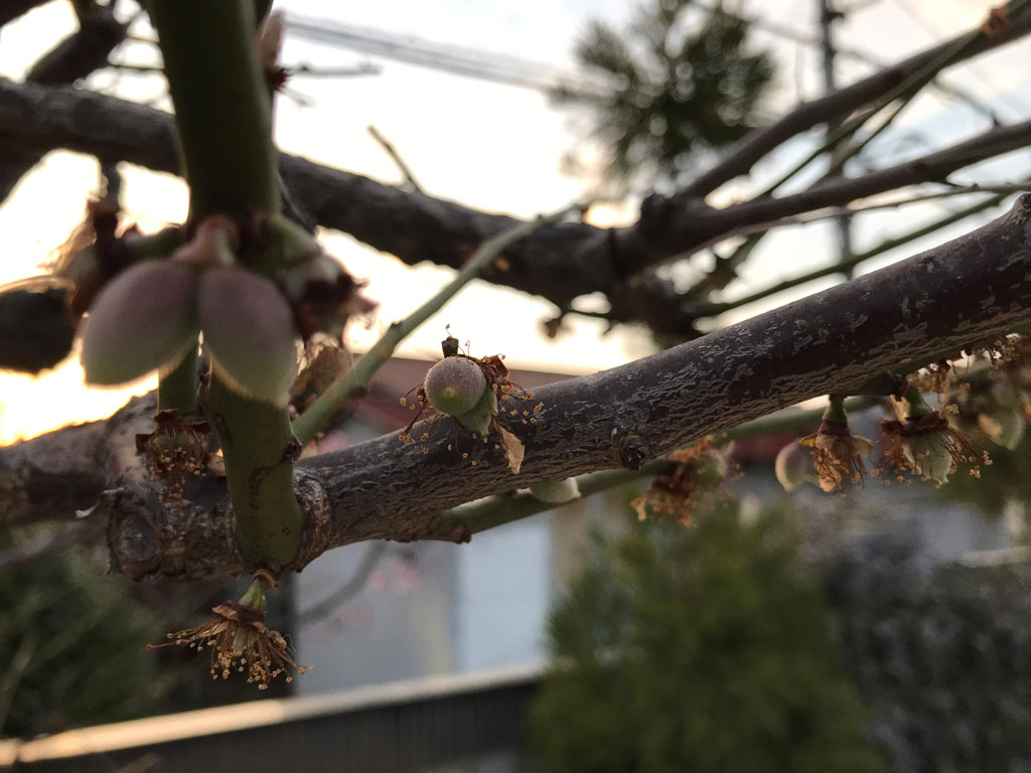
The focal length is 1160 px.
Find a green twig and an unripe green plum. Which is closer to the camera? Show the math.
Green twig: pixel (861, 255), depth ≈ 28.0 cm
Unripe green plum: pixel (456, 385), depth ≈ 16.4 cm
Comparison: 16.4 < 28.0
Closer: unripe green plum
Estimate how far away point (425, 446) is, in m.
0.175
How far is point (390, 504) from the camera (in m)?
0.177
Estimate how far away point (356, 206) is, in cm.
33.6
